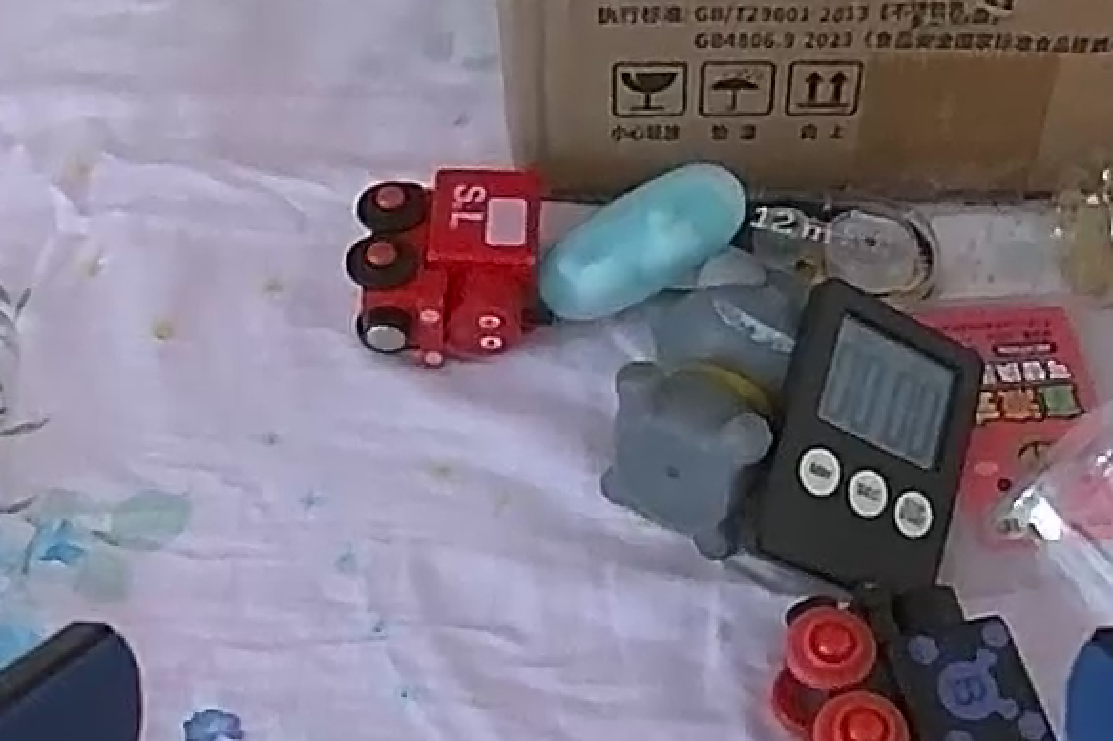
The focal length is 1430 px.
Input: Compared to the black timer, which way vertically is the red toy train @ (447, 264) in the image, down or up?
Output: up
Input: Is the red toy train narrow enough to grasp if the fingers open to 6.7 cm? (Y/N)
Output: Y.
Input: The black timer is fixed in place; which horizontal direction should the red toy train be shifted to reach it?
Output: right
